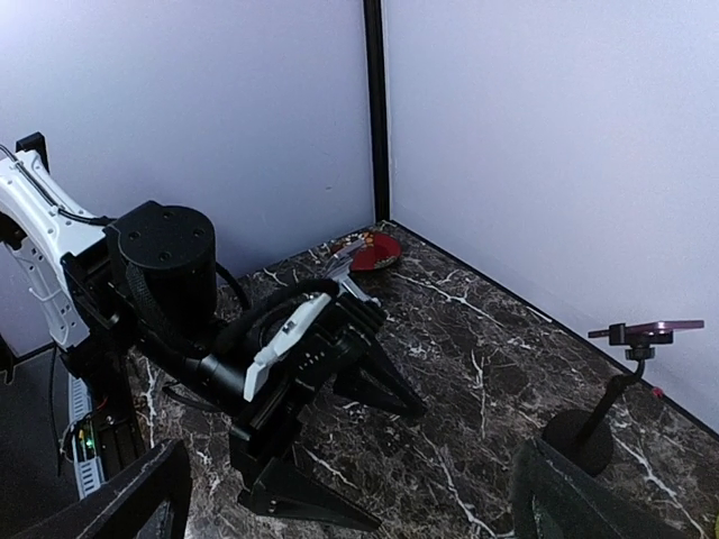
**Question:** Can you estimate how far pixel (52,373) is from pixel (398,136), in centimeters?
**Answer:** 93.4 centimeters

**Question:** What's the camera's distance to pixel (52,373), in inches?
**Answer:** 23.5 inches

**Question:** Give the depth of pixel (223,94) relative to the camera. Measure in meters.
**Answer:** 0.685 meters

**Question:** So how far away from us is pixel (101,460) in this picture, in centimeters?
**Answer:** 45.7 centimeters

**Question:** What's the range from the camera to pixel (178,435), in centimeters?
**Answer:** 50.9 centimeters

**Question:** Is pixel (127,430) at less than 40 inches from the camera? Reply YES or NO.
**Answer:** YES

